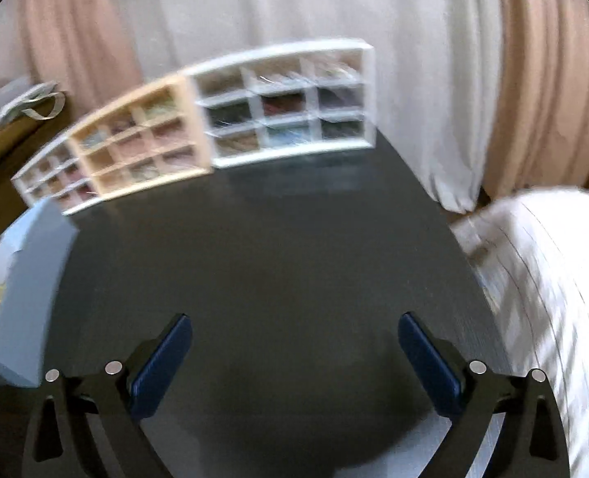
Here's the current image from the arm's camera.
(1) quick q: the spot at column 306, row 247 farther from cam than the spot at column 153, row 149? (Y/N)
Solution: N
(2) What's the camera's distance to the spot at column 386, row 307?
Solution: The camera depth at the spot at column 386, row 307 is 137 mm.
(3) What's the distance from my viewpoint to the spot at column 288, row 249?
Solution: The camera depth at the spot at column 288, row 249 is 178 mm.
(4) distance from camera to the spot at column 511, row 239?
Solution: The spot at column 511, row 239 has a depth from the camera of 216 mm.
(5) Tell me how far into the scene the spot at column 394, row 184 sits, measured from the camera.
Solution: The distance from the camera to the spot at column 394, row 184 is 212 mm.
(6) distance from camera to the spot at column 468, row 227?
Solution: The z-distance from the camera to the spot at column 468, row 227 is 304 mm.
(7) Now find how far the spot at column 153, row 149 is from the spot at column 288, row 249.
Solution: Going straight from the spot at column 288, row 249 to the spot at column 153, row 149 covers 209 mm.
